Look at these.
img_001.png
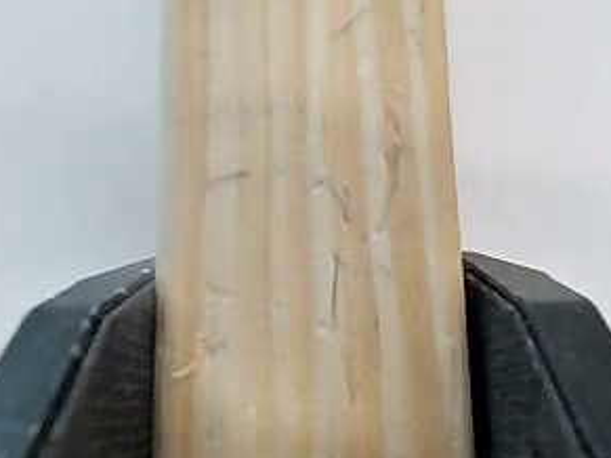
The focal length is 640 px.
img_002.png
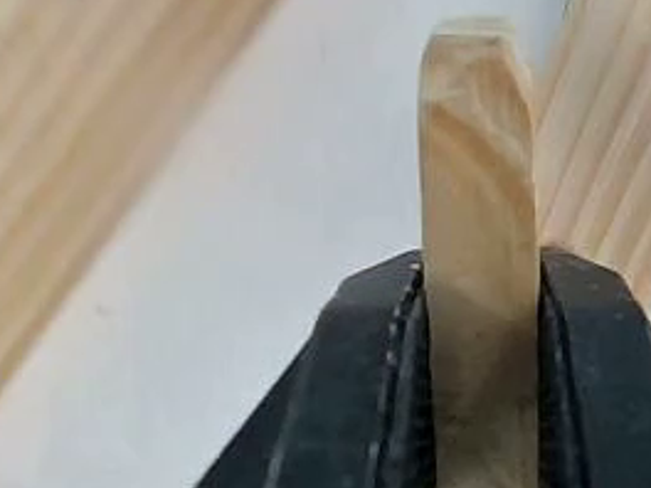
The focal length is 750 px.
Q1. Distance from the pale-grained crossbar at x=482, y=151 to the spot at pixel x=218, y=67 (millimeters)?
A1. 110 mm.

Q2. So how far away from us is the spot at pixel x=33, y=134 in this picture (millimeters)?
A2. 171 mm.

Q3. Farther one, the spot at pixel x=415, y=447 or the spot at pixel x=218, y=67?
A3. The spot at pixel x=218, y=67.

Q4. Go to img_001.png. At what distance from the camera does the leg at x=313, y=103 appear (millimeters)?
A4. 88 mm.

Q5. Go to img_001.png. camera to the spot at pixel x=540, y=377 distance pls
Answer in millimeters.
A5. 63 mm.

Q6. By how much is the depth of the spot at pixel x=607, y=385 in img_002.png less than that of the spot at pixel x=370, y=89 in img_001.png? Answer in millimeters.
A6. 24 mm.

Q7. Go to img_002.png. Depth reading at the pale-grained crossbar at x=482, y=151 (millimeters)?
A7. 77 mm.

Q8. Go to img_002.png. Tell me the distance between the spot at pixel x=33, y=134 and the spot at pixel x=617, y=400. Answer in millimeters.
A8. 142 mm.

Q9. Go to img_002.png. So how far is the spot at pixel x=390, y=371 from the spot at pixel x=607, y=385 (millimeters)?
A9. 20 mm.

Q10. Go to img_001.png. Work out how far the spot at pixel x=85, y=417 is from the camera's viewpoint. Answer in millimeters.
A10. 63 mm.

